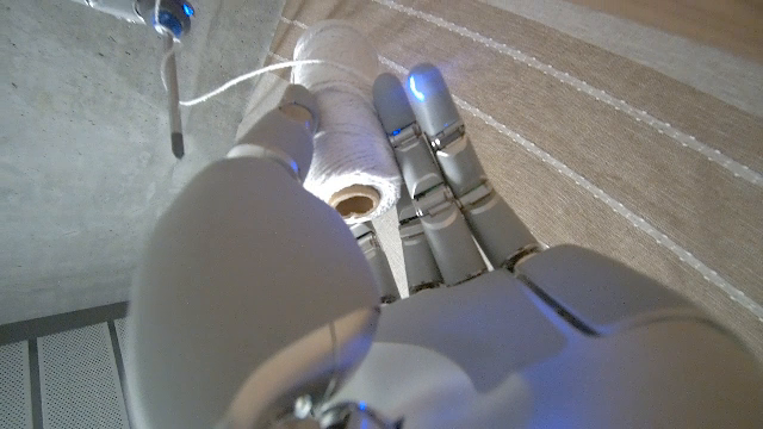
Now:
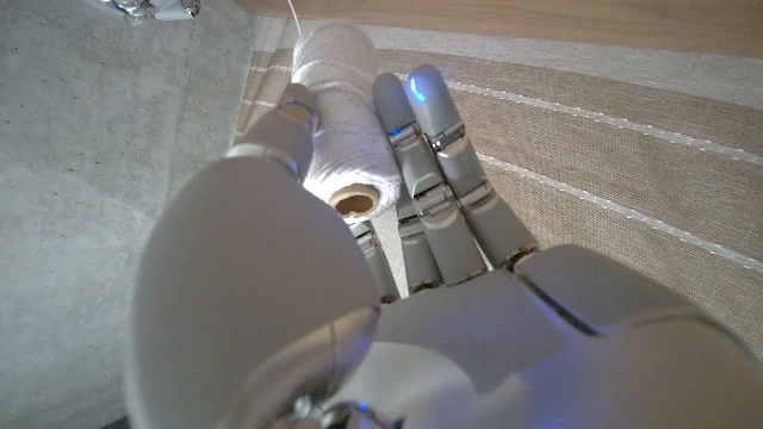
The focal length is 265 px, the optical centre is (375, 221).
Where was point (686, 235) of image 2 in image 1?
[711, 274]
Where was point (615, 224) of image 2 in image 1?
[641, 245]
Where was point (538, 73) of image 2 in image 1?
[611, 61]
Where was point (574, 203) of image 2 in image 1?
[605, 212]
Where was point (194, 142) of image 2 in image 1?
[225, 52]
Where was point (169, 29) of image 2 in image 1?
out of view
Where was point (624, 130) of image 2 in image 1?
[686, 149]
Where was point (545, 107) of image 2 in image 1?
[607, 103]
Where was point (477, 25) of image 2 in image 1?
out of view
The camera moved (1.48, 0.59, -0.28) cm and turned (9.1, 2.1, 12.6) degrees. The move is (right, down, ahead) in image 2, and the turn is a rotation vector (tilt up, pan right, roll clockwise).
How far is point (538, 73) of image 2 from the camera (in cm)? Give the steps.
Same point in image 1: (611, 61)
Lens distortion: small, but non-square pixels can throw off triangulation
Depth by eye ≈ 45.7 cm
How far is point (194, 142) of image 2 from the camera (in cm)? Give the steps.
Same point in image 1: (225, 52)
Lens distortion: small, but non-square pixels can throw off triangulation
Depth by eye ≈ 92.8 cm
